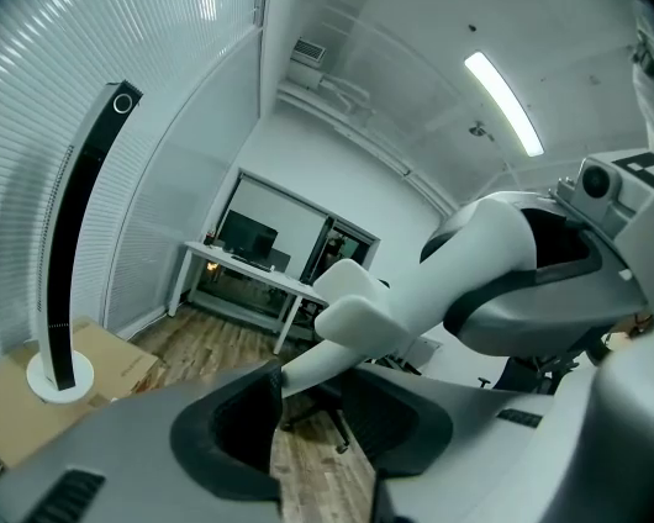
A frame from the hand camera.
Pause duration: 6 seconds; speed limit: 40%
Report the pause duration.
The pause duration is 6 seconds.

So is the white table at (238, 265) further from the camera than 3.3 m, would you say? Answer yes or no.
no

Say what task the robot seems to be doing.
No clear task is visible; the view just shows white and grey robot parts in a room with a desk and a tower-shaped appliance.

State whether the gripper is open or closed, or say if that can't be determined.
I can't tell whether the gripper is open or closed, because no gripper jaws are clearly visible.

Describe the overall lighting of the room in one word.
Bright

